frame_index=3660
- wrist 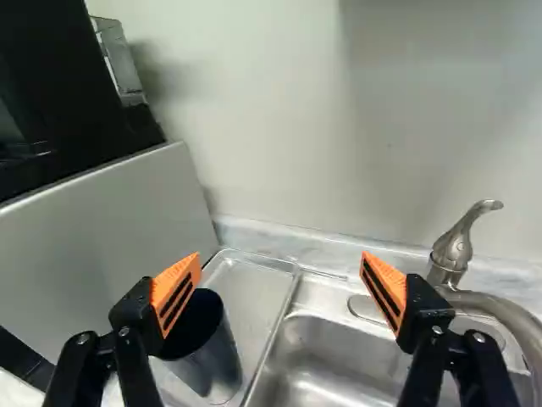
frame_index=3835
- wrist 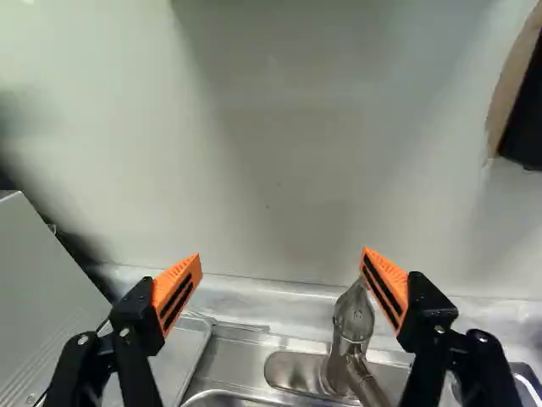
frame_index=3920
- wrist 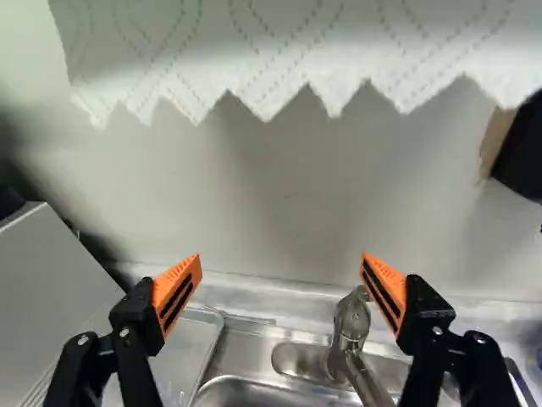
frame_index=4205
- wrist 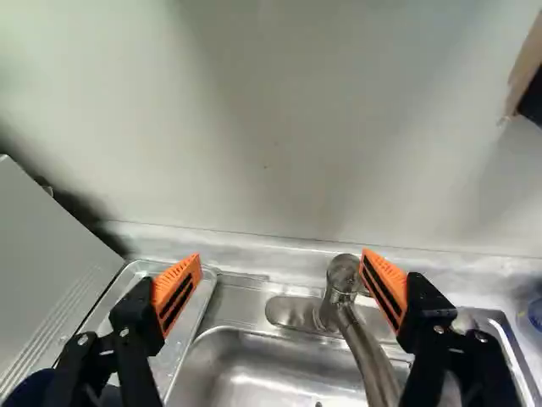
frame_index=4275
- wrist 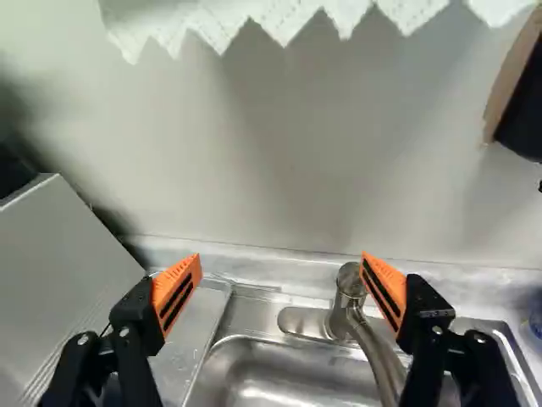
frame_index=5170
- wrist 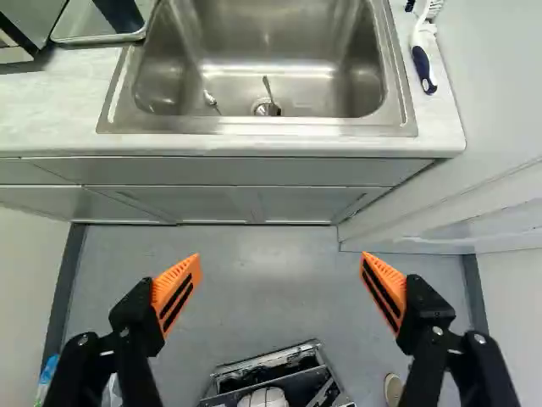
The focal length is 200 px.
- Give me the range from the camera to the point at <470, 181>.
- 36.7 cm.
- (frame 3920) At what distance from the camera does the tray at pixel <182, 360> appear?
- 40.2 cm.
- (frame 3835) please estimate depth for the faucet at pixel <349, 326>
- 23.6 cm.
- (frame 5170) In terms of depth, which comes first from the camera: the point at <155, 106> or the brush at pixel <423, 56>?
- The brush at pixel <423, 56>.
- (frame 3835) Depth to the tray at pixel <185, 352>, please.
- 38.3 cm.
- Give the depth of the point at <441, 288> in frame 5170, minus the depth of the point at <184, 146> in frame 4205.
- 86.9 cm.
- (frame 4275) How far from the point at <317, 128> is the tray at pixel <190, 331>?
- 45.9 cm.
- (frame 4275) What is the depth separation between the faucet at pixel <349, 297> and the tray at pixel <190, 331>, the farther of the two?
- 13.2 cm.
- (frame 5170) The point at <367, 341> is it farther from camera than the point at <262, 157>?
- Yes.
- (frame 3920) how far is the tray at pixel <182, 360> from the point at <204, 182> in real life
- 36.1 cm.
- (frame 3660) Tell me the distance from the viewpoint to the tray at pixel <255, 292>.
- 46.6 cm.
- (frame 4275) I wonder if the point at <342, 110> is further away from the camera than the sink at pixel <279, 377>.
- No.
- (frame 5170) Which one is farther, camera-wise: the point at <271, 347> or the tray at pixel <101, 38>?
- The point at <271, 347>.
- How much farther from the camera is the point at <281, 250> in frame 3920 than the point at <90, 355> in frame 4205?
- 28.5 cm.
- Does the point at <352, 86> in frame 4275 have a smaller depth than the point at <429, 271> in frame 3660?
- Yes.
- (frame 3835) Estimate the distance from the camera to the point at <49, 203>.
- 39.6 cm.
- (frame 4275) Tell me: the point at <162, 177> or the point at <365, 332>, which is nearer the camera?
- The point at <365, 332>.
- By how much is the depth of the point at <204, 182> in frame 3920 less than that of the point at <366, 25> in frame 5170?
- 18.0 cm.
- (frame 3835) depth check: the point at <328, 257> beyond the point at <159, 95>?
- Yes.
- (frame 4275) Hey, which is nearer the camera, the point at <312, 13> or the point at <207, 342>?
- The point at <312, 13>.
